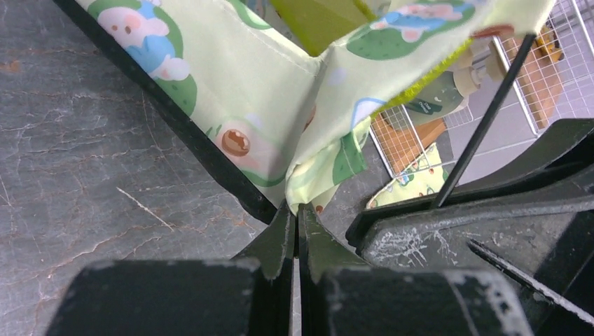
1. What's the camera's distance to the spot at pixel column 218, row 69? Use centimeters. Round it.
15 centimeters
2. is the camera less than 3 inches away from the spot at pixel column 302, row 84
No
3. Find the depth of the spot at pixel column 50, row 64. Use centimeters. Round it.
28 centimeters
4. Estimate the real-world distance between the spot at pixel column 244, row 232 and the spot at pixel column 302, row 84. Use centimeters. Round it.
26 centimeters
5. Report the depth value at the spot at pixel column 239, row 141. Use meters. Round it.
0.15 meters
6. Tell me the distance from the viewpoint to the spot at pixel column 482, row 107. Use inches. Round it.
30 inches
